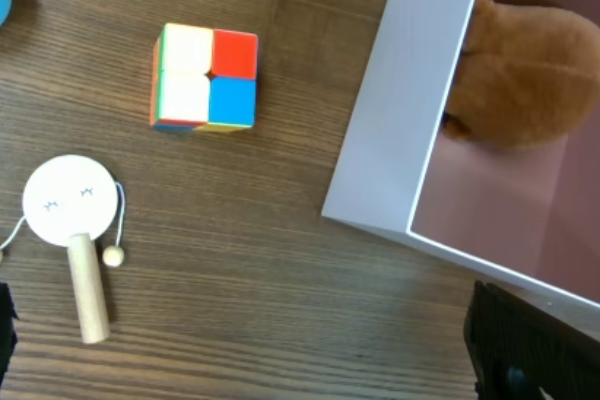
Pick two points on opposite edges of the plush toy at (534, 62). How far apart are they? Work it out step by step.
True span ≈ 8.8 cm
Edge pixels: (514, 150), (547, 8)
Apparent span = sqrt((547 - 514)^2 + (150 - 8)^2) = 146 px
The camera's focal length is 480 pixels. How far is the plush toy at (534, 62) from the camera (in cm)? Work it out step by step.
Depth = focal length * true span / apparent span = 480 * 8.8 / 146 = 28.9 cm
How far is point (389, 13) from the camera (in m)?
0.327
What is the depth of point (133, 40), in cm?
28.5
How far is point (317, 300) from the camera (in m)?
0.310
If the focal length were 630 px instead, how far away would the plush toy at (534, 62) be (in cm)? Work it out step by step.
Depth = focal length * true span / apparent span = 630 * 8.8 / 146 = 38.0 cm
